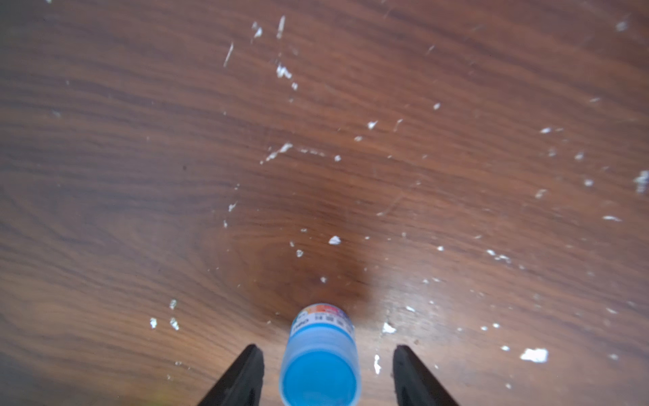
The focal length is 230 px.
From where this photo was taken, how far away is pixel [585, 189]? Round it. Write numbers in words. Answer: eleven centimetres
distance from camera to pixel [101, 235]? Round it. Write numbers in words. Answer: eleven centimetres
How far is pixel [101, 235] located from pixel [149, 34]? Round it. Write numbers in words. Answer: nine centimetres
Compute the depth of pixel [141, 107] in camera coordinates. Round it. Write numbers in words. Answer: ten centimetres
What's the z-distance of pixel [149, 34] from the camera? Round it. Write numbers in words. Answer: ten centimetres
Need depth of pixel [311, 82] from the camera. Round it. Write numbers in words. Answer: ten centimetres
Guess how far pixel [490, 167] is from the lens. Round it. Write numbers in words. Answer: eleven centimetres
How far does the camera sit from pixel [241, 249]? Round it. Write numbers in words. Answer: eleven centimetres
